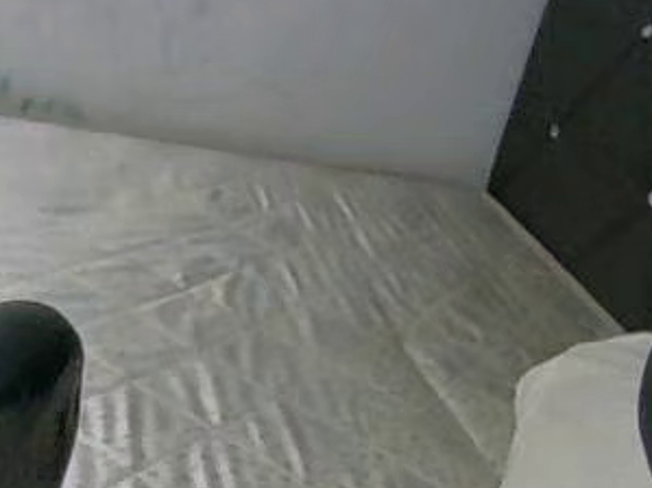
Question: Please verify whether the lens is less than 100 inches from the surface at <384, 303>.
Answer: yes

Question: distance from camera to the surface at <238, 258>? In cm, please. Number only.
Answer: 107.2

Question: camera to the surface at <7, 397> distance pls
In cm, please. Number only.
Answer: 7.8

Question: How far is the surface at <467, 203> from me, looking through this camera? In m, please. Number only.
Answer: 1.449

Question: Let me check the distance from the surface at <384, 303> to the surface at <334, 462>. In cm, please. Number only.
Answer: 33.4

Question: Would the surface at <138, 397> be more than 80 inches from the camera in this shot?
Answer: no

